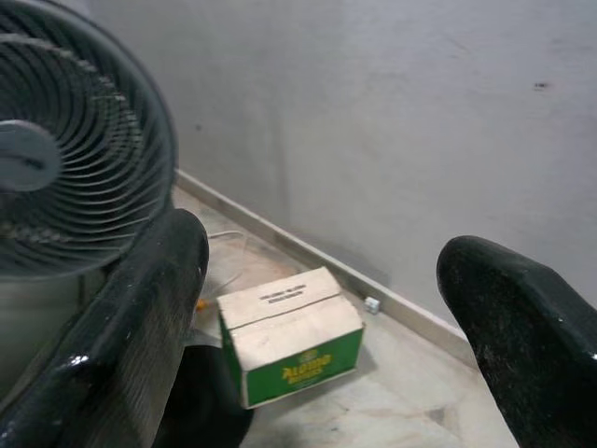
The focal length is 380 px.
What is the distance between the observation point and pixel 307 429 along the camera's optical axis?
825 millimetres

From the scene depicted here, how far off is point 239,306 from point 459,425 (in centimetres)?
54.4

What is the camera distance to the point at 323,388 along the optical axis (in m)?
0.885

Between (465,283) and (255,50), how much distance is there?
0.896 m

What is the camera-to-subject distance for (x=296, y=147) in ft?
3.074

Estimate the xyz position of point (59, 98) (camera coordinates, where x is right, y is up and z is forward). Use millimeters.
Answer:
(-214, 113, 330)

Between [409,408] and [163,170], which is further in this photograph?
[409,408]

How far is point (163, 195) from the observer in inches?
15.47

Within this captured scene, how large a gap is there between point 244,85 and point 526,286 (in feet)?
3.172

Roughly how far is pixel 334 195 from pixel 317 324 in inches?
12.36

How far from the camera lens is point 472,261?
0.280ft

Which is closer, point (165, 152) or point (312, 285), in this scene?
point (165, 152)

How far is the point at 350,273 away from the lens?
1.036 metres

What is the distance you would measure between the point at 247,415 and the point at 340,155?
61.8cm

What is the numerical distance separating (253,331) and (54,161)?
1.833 ft

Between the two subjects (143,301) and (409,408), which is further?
(409,408)

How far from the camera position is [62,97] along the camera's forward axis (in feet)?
1.086

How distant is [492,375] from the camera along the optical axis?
7.8cm

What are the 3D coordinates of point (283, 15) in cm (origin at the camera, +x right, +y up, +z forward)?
(-4.0, 44.5, 79.1)

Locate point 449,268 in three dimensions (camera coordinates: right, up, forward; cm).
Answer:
(3.7, -1.1, 9.6)

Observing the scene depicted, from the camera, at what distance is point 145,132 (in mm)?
367

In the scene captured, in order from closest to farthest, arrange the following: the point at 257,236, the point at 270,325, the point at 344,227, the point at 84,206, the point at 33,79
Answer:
the point at 33,79, the point at 84,206, the point at 270,325, the point at 344,227, the point at 257,236

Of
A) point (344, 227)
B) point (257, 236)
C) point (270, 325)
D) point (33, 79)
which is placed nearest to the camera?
point (33, 79)
